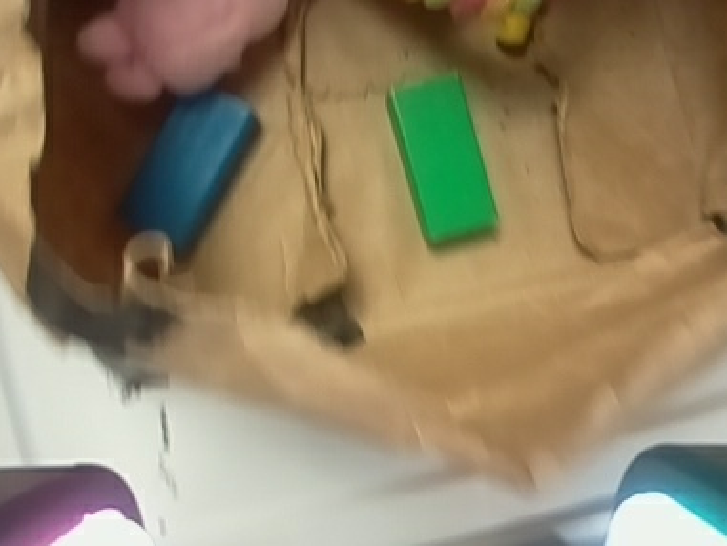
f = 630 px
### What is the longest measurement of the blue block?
2.5 inches

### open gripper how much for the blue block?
1.4 inches

